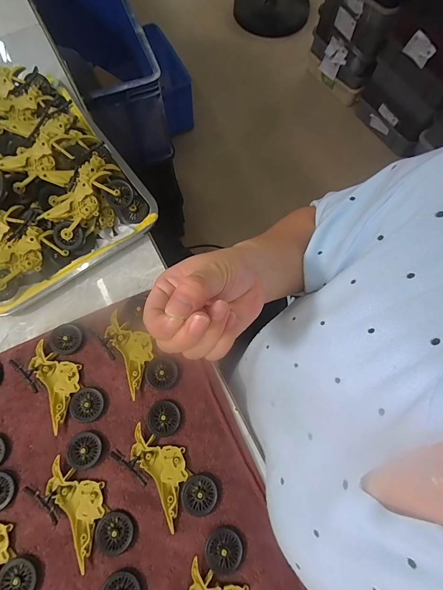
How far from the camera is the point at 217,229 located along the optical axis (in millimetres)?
1329

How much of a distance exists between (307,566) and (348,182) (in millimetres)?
1619

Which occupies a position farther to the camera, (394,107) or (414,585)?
(394,107)

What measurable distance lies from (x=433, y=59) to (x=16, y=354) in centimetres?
154.6

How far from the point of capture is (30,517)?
12.98 inches

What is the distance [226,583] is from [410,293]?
32.4 centimetres

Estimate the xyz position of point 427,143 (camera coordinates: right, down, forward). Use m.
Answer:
(0.859, -0.636, 1.313)

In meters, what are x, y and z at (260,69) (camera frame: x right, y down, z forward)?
(0.210, -1.215, 1.692)

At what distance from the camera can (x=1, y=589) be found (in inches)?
12.00

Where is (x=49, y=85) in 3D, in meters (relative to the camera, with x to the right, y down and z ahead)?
(-0.269, -0.327, 0.490)

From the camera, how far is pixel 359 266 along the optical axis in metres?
0.248

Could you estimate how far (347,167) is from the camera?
1559mm

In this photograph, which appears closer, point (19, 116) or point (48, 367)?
point (48, 367)

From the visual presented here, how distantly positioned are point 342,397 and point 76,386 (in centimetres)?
29.6

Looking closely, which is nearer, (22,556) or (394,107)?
(22,556)

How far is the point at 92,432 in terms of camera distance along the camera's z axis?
353 millimetres

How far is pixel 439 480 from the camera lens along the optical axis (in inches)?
6.88

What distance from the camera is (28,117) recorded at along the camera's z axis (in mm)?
473

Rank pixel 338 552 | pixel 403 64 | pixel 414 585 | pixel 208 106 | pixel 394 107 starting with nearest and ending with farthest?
pixel 414 585 → pixel 338 552 → pixel 403 64 → pixel 394 107 → pixel 208 106

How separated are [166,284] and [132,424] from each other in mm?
211

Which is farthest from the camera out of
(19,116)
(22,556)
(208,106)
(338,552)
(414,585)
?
(208,106)

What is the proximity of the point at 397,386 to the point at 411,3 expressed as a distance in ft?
4.915

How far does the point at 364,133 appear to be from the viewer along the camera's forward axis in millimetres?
1531
